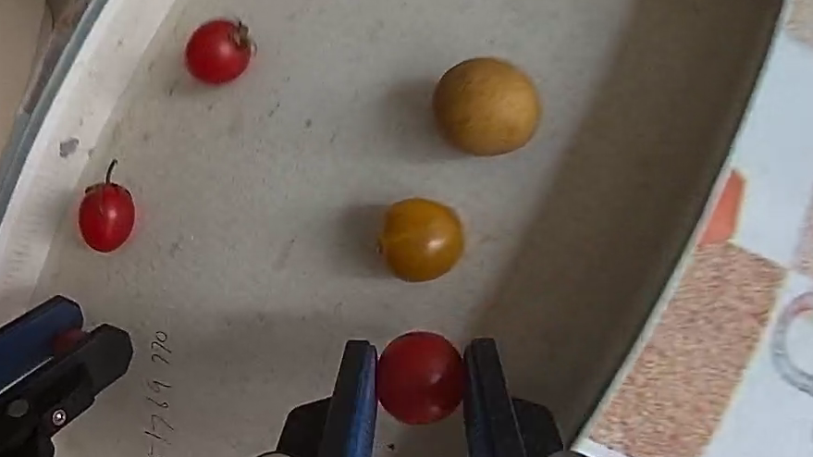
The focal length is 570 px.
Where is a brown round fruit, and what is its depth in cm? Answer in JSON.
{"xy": [486, 105], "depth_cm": 13.4}
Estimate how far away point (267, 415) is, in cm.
16.2
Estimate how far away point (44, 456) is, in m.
0.116
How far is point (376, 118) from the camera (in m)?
0.167
